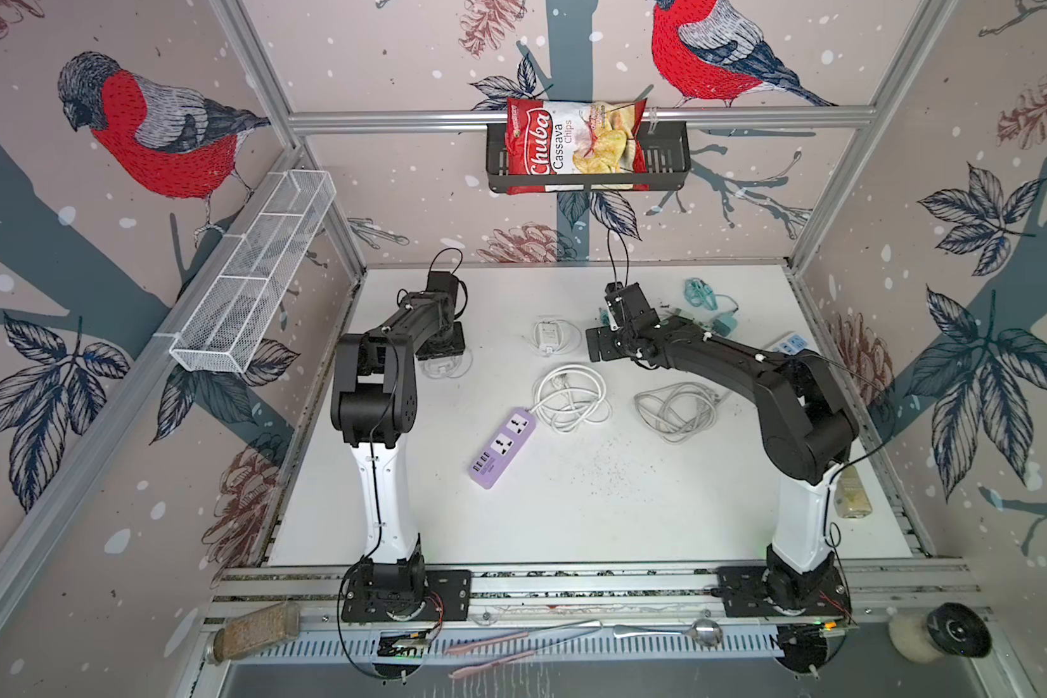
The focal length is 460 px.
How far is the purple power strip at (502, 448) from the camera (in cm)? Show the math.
Actual size ≈ 17.2 cm
Endpoints: (477, 487), (528, 410)
Size in the image = √((528 - 477)² + (487 - 410)²) = 92 px
Distance = focal length × actual size / size in the image = 460 × 17.2 / 92 = 86.0 cm
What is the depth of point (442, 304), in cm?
80.0
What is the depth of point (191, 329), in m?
0.671
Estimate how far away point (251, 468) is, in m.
0.848
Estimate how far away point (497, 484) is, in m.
0.867
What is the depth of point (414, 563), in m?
0.665
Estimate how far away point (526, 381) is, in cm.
101.0
